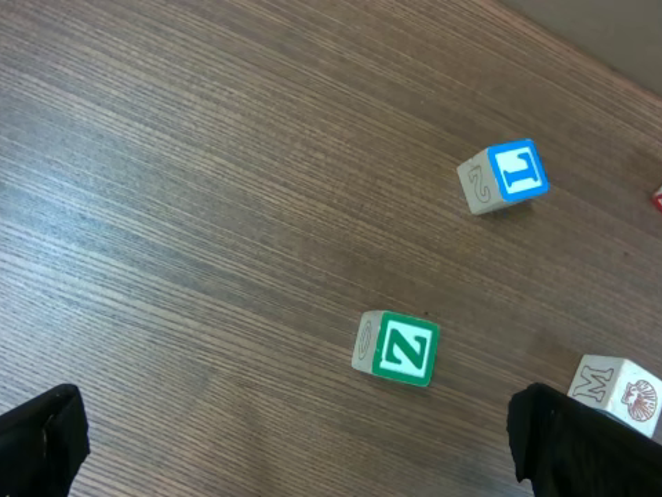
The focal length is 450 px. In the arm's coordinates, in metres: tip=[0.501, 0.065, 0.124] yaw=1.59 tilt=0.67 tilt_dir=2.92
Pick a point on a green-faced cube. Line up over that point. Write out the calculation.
Green-faced cube: at (395, 347)
Going straight down, the gripper lands at: (255, 367)
Gap right in the image ≈ 0.061 m
Gap up in the image ≈ 0.011 m
Image right, in the arm's axes = (cos(yaw), sin(yaw)) = (cos(1.59), sin(1.59)) = (-0.019, 1.000)
Image up, in the arm's axes = (-sin(yaw), cos(yaw)) = (-1.000, -0.019)
Move = gap right × image right + gap up × image up = 0.061 × (-0.019, 1.000) + 0.011 × (-1.000, -0.019) = (-0.012, 0.061) m
Target = tip + move = (0.501, 0.065) + (-0.012, 0.061) = (0.489, 0.126) m
Distance to move = √((-0.012)² + 0.061²) = 0.062 m
Lined up to begin with (within 0.02 m)? 0.062 ≥ 0.02, so no
